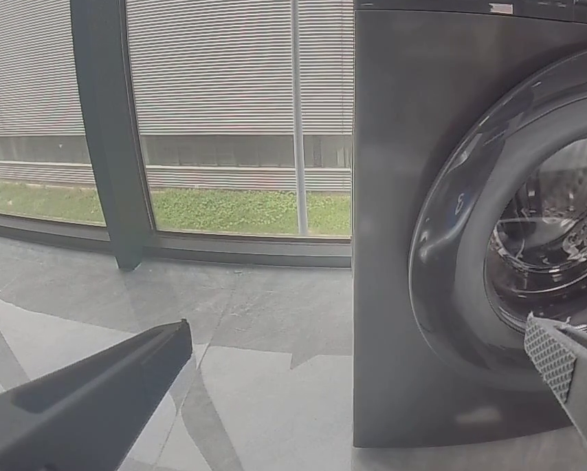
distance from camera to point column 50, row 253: 128.3 centimetres
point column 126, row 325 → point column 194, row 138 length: 57.3 centimetres
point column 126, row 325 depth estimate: 96.4 centimetres
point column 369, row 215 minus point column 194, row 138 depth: -70.2 centimetres
